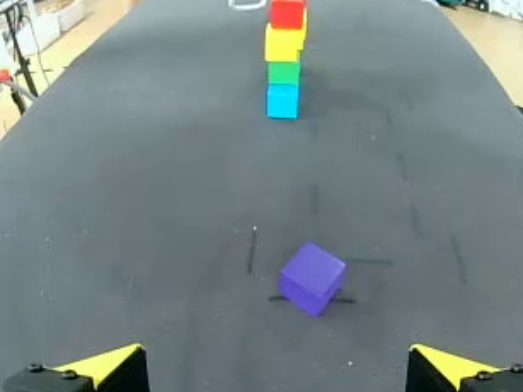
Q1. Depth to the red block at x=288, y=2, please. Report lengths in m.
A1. 0.285 metres

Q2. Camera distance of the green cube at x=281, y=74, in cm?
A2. 33.0 centimetres

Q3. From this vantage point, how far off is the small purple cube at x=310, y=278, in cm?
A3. 21.2 centimetres

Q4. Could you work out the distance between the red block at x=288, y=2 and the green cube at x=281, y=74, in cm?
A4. 7.3 centimetres

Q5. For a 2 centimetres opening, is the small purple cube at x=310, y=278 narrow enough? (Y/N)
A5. N

